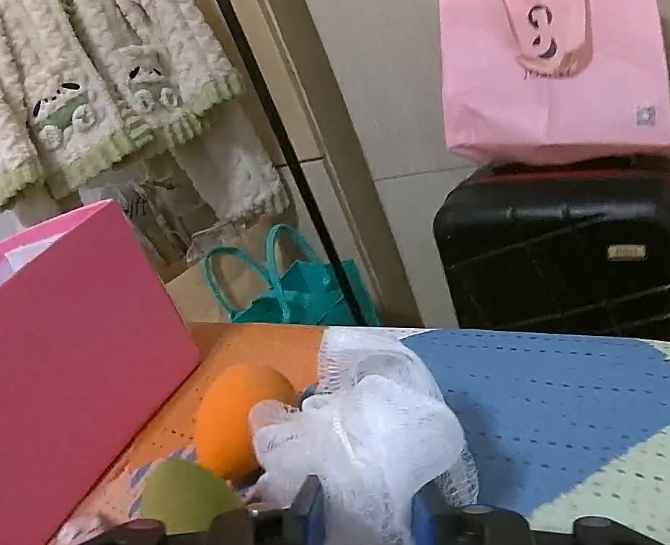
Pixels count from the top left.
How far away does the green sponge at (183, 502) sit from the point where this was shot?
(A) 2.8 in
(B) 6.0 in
(B)
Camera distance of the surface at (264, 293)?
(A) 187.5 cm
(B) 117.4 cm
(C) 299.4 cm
(B)
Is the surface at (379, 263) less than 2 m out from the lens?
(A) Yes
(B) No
(A)
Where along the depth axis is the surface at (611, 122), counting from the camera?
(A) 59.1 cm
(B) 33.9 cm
(A)
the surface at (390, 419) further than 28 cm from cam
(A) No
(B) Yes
(A)
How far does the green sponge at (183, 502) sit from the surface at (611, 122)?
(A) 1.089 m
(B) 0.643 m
(B)
